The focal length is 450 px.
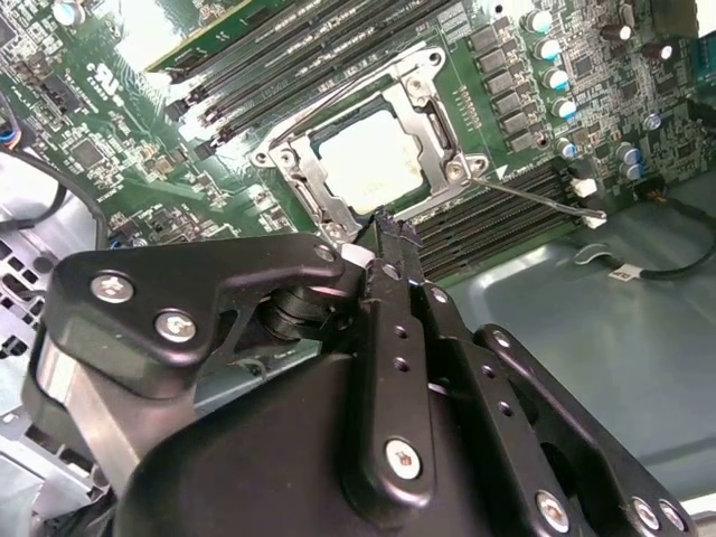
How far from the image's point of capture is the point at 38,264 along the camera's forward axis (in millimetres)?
261

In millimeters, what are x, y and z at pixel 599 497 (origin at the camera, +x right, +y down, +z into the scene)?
(45, 43, 81)

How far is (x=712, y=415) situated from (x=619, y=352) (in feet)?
0.130

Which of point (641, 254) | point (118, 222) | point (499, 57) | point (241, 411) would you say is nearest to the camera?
point (241, 411)

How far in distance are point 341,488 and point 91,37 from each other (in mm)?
215

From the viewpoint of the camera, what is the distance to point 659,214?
223 mm

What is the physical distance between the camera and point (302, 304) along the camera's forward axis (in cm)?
10.8

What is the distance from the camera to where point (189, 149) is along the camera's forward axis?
218 millimetres

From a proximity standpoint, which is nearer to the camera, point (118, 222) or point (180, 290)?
point (180, 290)

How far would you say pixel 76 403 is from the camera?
0.068 meters

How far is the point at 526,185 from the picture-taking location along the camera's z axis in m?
0.228

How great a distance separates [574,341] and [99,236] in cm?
23.1

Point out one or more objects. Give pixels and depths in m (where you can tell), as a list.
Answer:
- cpu cover (440,125): 0.208 m
- thin wire locking lever (537,200)

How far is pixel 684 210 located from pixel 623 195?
31 mm

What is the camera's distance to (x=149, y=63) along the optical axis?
196 mm

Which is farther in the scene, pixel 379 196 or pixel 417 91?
pixel 379 196

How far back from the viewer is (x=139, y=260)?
0.078 meters

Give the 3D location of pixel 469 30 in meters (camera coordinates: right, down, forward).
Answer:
(0.049, -0.102, 0.191)
